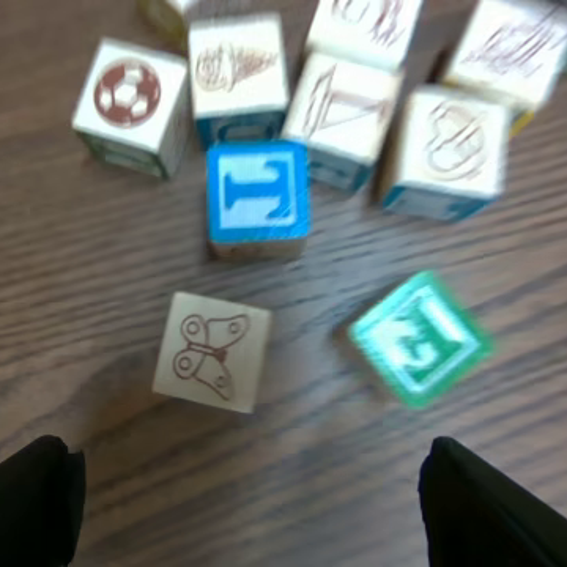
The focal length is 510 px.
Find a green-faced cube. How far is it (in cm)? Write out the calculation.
Position in the image: (418, 337)
Endpoints: (384, 296), (454, 382)
Apparent size = sqrt((454 - 384)^2 + (382 - 296)^2) = 111 px
Real size ≈ 3.1 cm
Depth = focal length * real size / apparent size = 510 * 3.1 / 111 = 14.2 cm
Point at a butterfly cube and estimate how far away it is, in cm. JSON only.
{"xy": [211, 350], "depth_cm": 14.9}
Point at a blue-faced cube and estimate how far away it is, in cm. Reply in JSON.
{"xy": [257, 199], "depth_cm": 15.3}
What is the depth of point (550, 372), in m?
0.170
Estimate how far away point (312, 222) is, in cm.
18.2
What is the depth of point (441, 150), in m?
0.151
